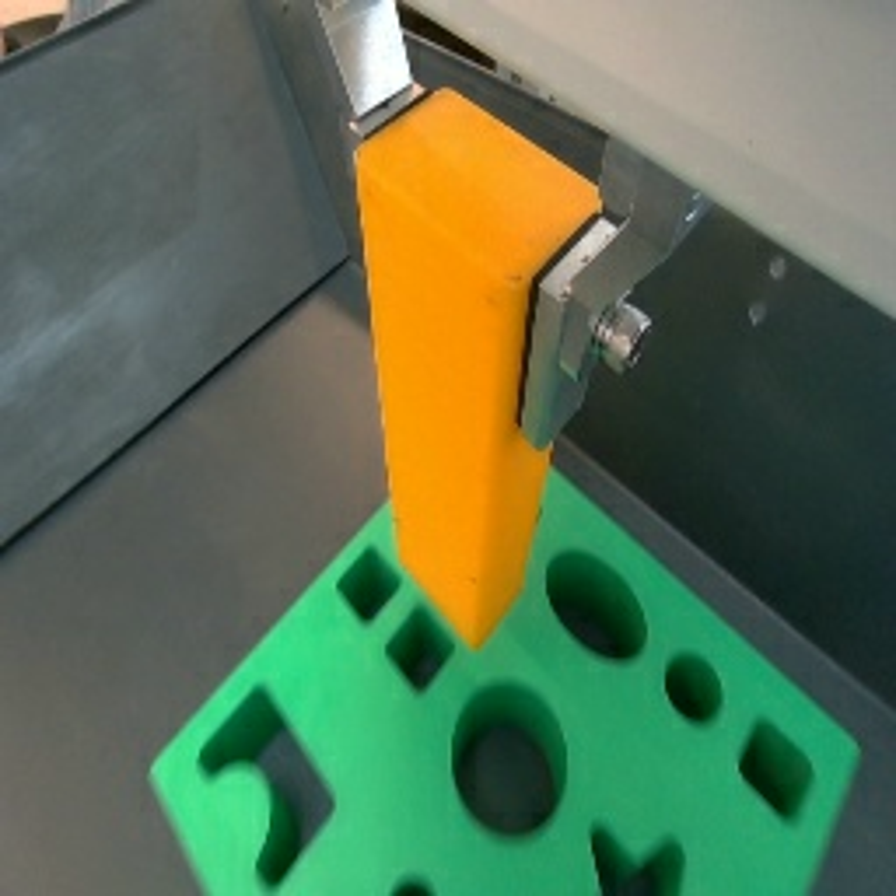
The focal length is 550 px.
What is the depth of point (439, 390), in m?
0.15
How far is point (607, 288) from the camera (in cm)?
10.6
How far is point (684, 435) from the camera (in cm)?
32.7
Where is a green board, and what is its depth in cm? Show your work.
Location: (614, 733)
Edge pixels: (225, 684), (789, 684)
Span in pixels = 789 - 225 = 564 px
Physical span ~ 26.9 cm
Depth = focal length * physical span / span in pixels = 550 * 26.9 / 564 = 26.2 cm
